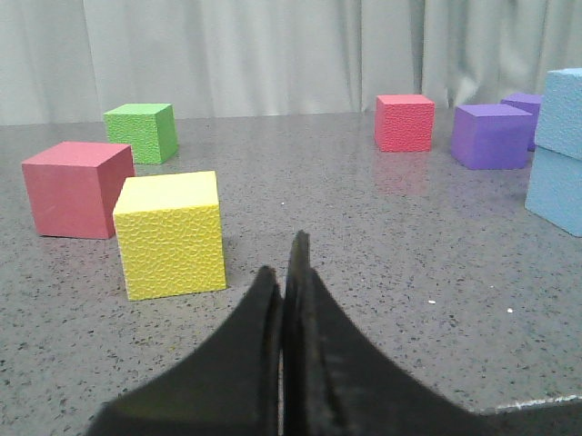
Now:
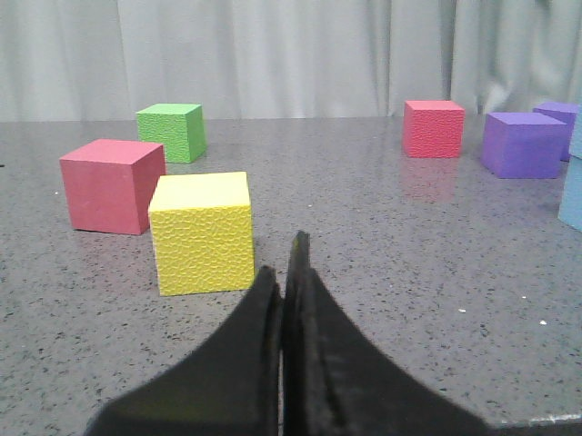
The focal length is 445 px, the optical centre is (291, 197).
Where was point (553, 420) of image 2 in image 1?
[519, 406]
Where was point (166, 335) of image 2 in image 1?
[134, 341]
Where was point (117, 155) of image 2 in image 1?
[81, 158]
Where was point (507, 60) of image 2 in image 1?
[476, 53]
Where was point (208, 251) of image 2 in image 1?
[177, 253]
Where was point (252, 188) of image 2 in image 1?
[225, 187]
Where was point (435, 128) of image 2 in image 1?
[405, 122]
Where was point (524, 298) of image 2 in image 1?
[492, 287]
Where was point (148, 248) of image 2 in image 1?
[116, 252]
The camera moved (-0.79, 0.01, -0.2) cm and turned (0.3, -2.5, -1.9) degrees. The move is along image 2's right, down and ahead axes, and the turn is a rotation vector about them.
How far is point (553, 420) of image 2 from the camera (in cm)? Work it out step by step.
Match in image 1: (519, 406)
Lens distortion: small
With the camera's turn undone = (519, 406) rotated by (-0.3, 2.5, 1.9) degrees = (537, 422)
Parallax in x = 537 - 553 = -16 px
Pixels from centre = 537 - 291 = 246 px
Depth = (focal length · move right - pixels from centre · move ahead) / parallax = (445 · (-0.79) - 246 · (-0.2)) / (-16) = (-351.55 - (-49.2)) / (-16) = -302.35 / (-16) = 18.9 cm
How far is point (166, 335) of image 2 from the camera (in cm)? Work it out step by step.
Match in image 1: (134, 341)
Lens distortion: small
With the camera's turn undone = (134, 341) rotated by (-0.3, 2.5, 1.9) degrees = (151, 337)
Parallax in x = 151 - 166 = -15 px
Pixels from centre = 151 - 291 = -140 px
Depth = (focal length · move right - pixels from centre · move ahead) / parallax = (445 · (-0.79) - (-140) · (-0.2)) / (-15) = (-351.55 - 28) / (-15) = -379.55 / (-15) = 25.3 cm
